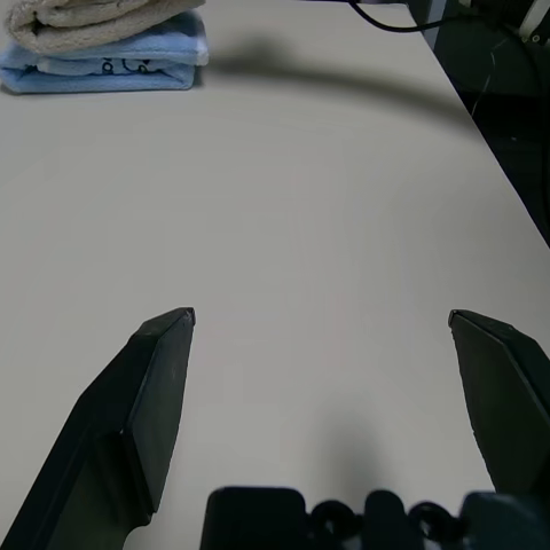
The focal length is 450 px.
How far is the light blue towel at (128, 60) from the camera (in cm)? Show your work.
True span: about 18.3 cm
Edge pixels: (3, 83), (206, 47)
Span in pixels = sqrt((206 - 3)^2 + (83 - 47)^2) = 206 px
Distance from the camera = focal length * true span / span in pixels = 450 * 18.3 / 206 = 40.0 cm
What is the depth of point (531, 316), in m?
0.232
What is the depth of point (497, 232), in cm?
28.2
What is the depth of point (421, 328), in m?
0.223
